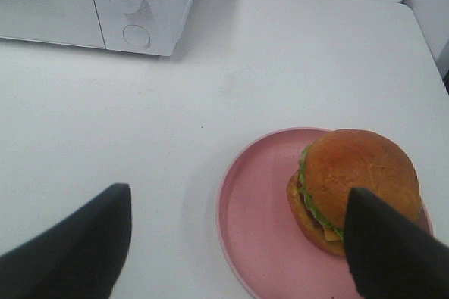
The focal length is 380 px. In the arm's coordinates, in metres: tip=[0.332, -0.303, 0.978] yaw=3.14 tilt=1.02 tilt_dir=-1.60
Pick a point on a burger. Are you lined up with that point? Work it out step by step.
Burger: at (356, 174)
Where the gripper would land if lowered straight down: below the picture
Offset right in the picture ≈ 0.106 m
Offset up in the picture ≈ 0.100 m
Picture right, in the arm's axes = (cos(yaw), sin(yaw)) = (cos(3.14), sin(3.14)) = (-1.000, 0.002)
Picture up, in the arm's axes = (-sin(yaw), cos(yaw)) = (-0.002, -1.000)
Move = offset right × picture right + offset up × picture up = 0.106 × (-1.000, 0.002) + 0.100 × (-0.002, -1.000) = (-0.106, -0.100) m
New position = tip + move = (0.332, -0.303) + (-0.106, -0.100) = (0.226, -0.403) m
Distance to move = √((-0.106)² + (-0.100)²) = 0.146 m
Lined up (within 0.02 m)? 0.146 ≥ 0.02, so no
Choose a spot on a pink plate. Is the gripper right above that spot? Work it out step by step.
Pink plate: at (258, 227)
Where the gripper would land if lowered straight down: below the picture
Offset right in the picture ≈ 0.035 m
Offset up in the picture ≈ 0.088 m
Picture right, in the arm's axes = (cos(yaw), sin(yaw)) = (cos(3.14), sin(3.14)) = (-1.000, 0.002)
Picture up, in the arm's axes = (-sin(yaw), cos(yaw)) = (-0.002, -1.000)
Move = offset right × picture right + offset up × picture up = 0.035 × (-1.000, 0.002) + 0.088 × (-0.002, -1.000) = (-0.035, -0.088) m
New position = tip + move = (0.332, -0.303) + (-0.035, -0.088) = (0.297, -0.391) m
Distance to move = √((-0.035)² + (-0.088)²) = 0.095 m
Lined up (within 0.02 m)? 0.095 ≥ 0.02, so no
